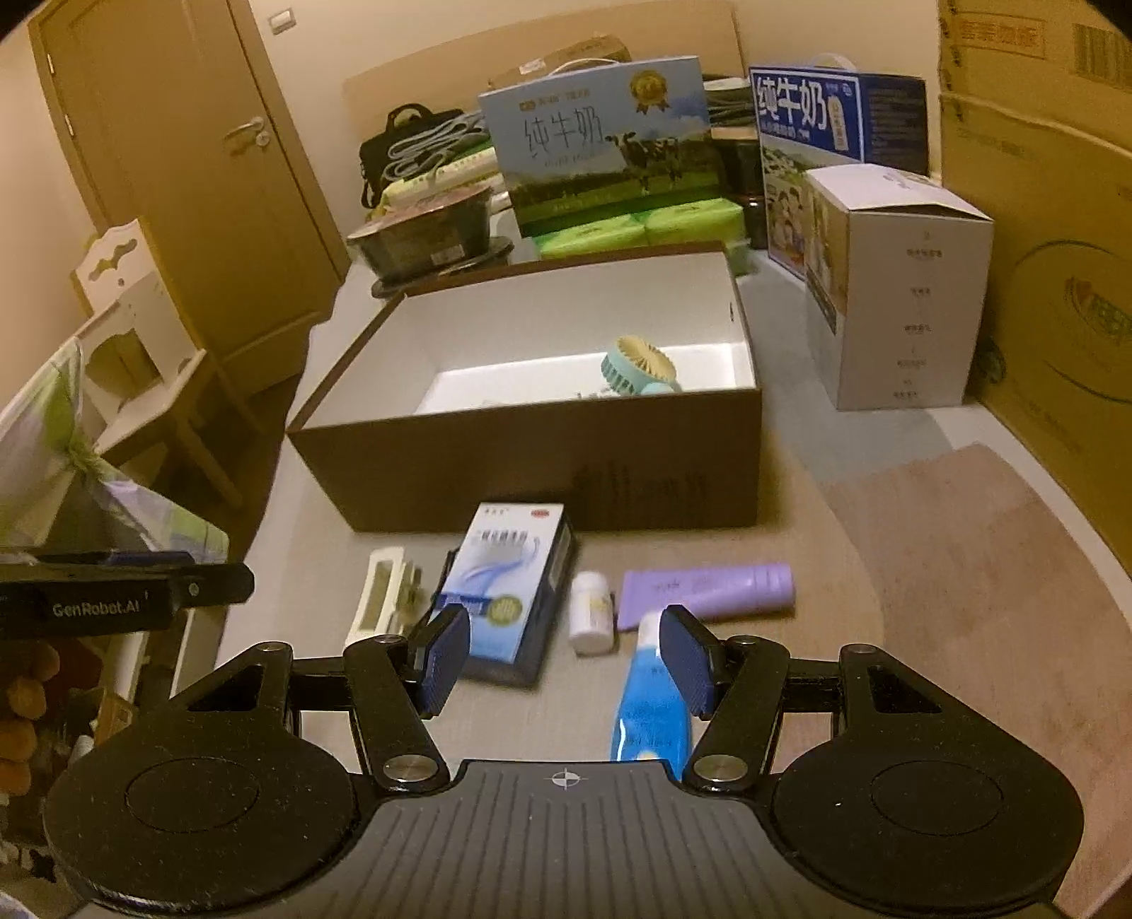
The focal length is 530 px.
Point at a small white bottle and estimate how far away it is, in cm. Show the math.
Location: (591, 604)
Endpoints: (591, 571), (591, 655)
Span in pixels = 655 − 571 = 84 px
Physical span ≈ 5.3 cm
Depth = focal length × physical span ÷ span in pixels = 530 × 5.3 ÷ 84 = 33.4 cm
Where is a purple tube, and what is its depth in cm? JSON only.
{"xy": [744, 588], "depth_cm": 29.9}
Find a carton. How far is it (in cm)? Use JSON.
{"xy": [819, 116], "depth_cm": 39.8}
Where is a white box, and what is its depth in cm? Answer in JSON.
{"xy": [898, 253], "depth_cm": 30.5}
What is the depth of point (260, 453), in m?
1.569
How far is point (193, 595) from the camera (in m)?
0.178
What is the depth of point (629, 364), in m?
0.438
